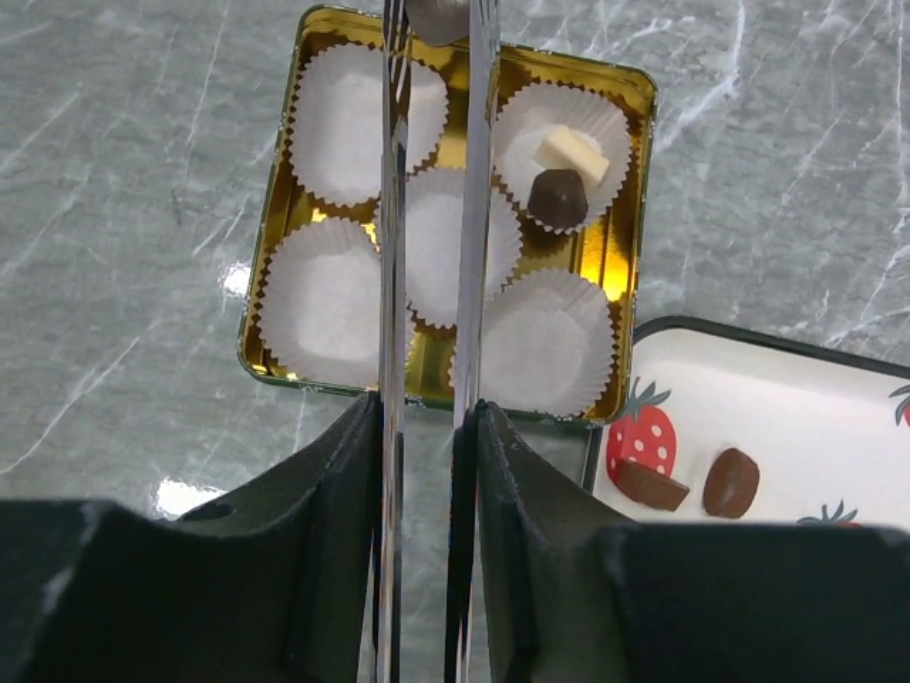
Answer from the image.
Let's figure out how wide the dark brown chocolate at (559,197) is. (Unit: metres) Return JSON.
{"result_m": 0.028}

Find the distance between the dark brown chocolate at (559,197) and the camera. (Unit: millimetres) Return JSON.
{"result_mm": 277}

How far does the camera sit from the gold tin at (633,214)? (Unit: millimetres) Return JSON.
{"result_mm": 268}

